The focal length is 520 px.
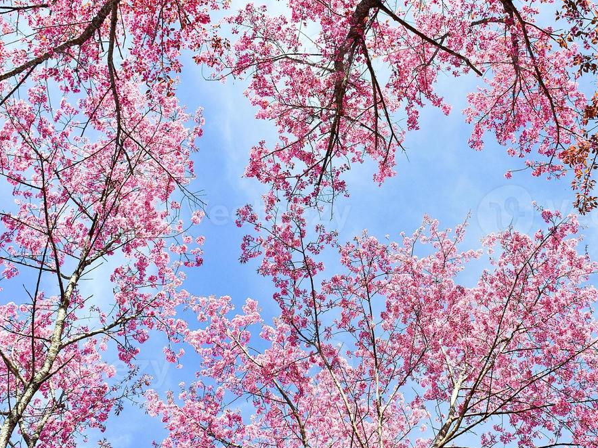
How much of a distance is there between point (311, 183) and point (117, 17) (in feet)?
12.6

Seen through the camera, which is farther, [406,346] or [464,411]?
[406,346]

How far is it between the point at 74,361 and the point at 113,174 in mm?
3930

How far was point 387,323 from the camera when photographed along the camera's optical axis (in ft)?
38.2

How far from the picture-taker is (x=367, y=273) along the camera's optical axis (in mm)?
11128

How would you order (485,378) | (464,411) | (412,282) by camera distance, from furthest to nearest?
(412,282) → (485,378) → (464,411)

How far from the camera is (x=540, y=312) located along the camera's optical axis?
33.3ft

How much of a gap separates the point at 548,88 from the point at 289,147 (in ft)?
18.1

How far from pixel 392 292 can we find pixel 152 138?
6.20 metres

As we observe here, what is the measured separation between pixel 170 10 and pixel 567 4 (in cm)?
540

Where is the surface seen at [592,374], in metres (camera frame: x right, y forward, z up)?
(5.86, 9.55, -3.01)

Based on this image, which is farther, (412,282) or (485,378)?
(412,282)

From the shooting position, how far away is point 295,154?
10.1 m

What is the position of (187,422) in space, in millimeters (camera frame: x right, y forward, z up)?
(-2203, 10856, -4048)

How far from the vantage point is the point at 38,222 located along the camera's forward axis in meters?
11.4

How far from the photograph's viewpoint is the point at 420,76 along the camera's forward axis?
11113 mm

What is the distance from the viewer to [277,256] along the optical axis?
1048cm

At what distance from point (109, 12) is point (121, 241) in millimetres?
4963

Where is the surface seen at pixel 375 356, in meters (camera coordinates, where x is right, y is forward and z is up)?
(1.45, 9.54, -2.50)

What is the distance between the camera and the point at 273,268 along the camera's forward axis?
10561 mm

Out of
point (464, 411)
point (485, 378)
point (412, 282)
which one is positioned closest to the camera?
point (464, 411)

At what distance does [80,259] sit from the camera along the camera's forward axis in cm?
1010
